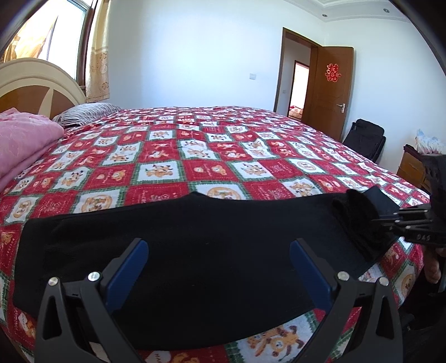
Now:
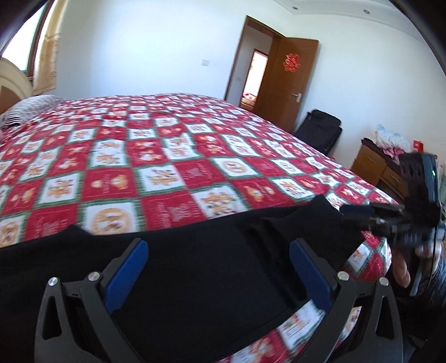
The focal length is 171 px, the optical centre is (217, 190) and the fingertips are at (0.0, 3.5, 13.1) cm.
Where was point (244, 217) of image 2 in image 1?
[326, 197]
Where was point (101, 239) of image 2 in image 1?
[229, 202]
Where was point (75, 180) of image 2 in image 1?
[173, 166]
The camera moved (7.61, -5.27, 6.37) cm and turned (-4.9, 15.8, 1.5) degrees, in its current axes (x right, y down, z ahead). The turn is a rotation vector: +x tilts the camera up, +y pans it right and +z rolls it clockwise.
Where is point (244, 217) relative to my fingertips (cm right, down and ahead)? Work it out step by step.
In image 1: (326, 197)
Lens distortion: large, but it mostly cancels out here
With the camera's turn undone = (326, 197) rotated by (4.9, -15.8, -1.5) degrees = (268, 180)
Parallax in y = 180 - 217 = -37 px
Pixels from centre = 180 - 190 = -10 px
Depth = (focal length × move down - pixels from centre × move ahead) / parallax = (171 × (-5.27) - (-10) × 6.37) / (-37) = (-901.17 - (-63.7)) / (-37) = -837.47 / (-37) = 22.6 cm
Right of the camera = (x - centre x) × depth / focal length = (244 - 217) × 22.6 / 171 = 3.6 cm
Down from the camera = (y - centre y) × depth / focal length = (217 - 190) × 22.6 / 171 = 3.6 cm
Offset = (right, down, depth) - fingertips = (3.6, 3.6, 22.6) - (0.0, 3.5, 13.1) = (3.6, 0.1, 9.5) cm
Would closing now pinch that exact spot? no
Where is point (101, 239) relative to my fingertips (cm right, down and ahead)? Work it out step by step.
In image 1: (229, 202)
Lens distortion: too large to triangulate
Depth ≈ 14.0 cm
Right of the camera ≈ -11.9 cm
Down from the camera ≈ 5.0 cm
Offset = (right, down, depth) - fingertips = (-11.9, 5.0, 14.0) - (0.0, 3.5, 13.1) = (-11.9, 1.5, 0.9) cm
Would closing now pinch that exact spot? no
